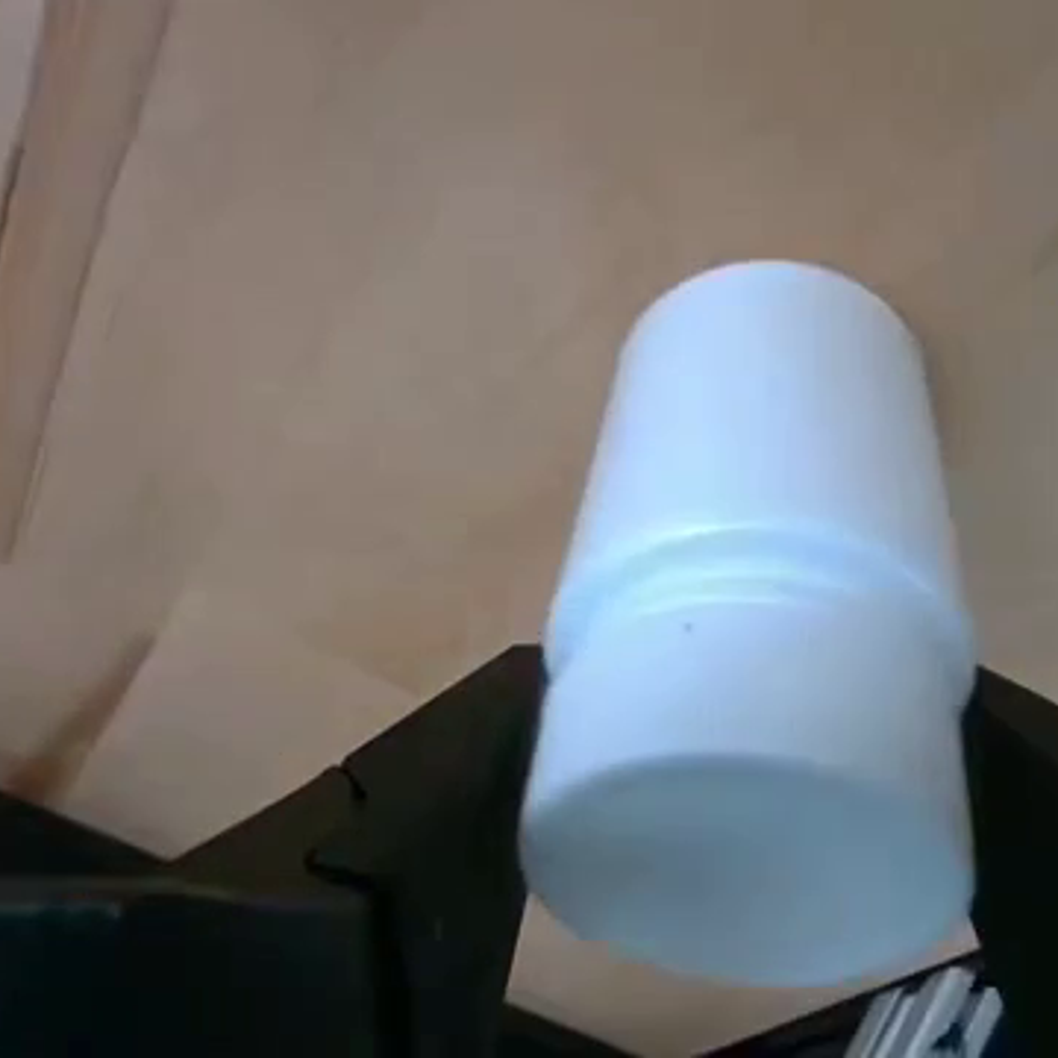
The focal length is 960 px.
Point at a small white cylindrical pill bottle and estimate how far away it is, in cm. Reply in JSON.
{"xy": [742, 733], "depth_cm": 7.2}
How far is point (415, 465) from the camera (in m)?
0.142
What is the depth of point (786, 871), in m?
0.078
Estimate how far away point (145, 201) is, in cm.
11.9
